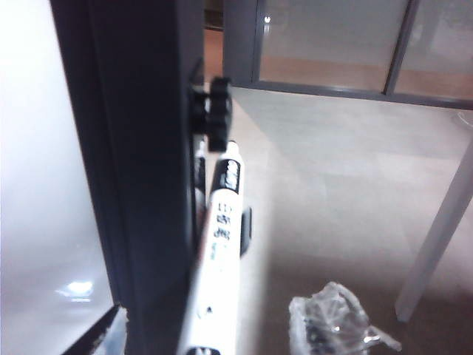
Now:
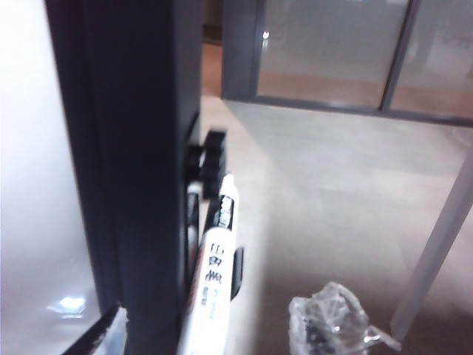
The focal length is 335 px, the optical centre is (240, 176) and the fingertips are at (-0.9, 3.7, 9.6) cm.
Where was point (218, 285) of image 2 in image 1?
[227, 242]
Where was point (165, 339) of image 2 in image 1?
[174, 297]
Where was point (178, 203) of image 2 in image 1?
[184, 154]
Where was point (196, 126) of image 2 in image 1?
[199, 71]
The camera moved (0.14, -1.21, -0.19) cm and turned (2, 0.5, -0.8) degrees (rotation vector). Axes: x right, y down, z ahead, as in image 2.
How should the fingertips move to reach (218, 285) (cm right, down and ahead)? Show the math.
Same point in image 1: (227, 242)
Lens distortion: small
Corrected for the turn = (227, 242) rotated by (-2, -0.5, 0.8) degrees = (223, 254)
Parallax in y = 254 - 285 = -31 px
Pixels from centre = 254 - 176 = 78 px
Depth = (focal length * move down - pixels from centre * move ahead) / parallax = (335 * (-1.21) - 78 * (-0.19)) / (-31) = (-405.35 - (-14.82)) / (-31) = -390.53 / (-31) = 12.6 cm
Right of the camera = (x - centre x) * depth / focal length = (218 - 240) * 12.6 / 335 = -0.8 cm
Down from the camera = (y - centre y) * depth / focal length = (285 - 176) * 12.6 / 335 = 4.1 cm
From the fingertips = (right, down, depth) - fingertips = (-0.8, 4.1, 12.6) - (-0.9, 3.7, 9.6) = (0.1, 0.4, 3.0) cm
Between the fingers? no
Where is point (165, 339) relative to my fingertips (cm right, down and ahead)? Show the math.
Same point in image 1: (174, 297)
Lens distortion: small
Corrected for the turn = (174, 297) rotated by (-2, -0.5, 0.8) degrees = (168, 310)
Parallax in y = 310 - 339 = -29 px
Pixels from centre = 310 - 176 = 134 px
Depth = (focal length * move down - pixels from centre * move ahead) / parallax = (335 * (-1.21) - 134 * (-0.19)) / (-29) = (-405.35 - (-25.46)) / (-29) = -379.89 / (-29) = 13.1 cm
Right of the camera = (x - centre x) * depth / focal length = (165 - 240) * 13.1 / 335 = -2.9 cm
Down from the camera = (y - centre y) * depth / focal length = (339 - 176) * 13.1 / 335 = 6.4 cm
From the fingertips = (right, down, depth) - fingertips = (-2.9, 6.4, 13.1) - (-0.9, 3.7, 9.6) = (-2.0, 2.7, 3.5) cm
Between the fingers? no
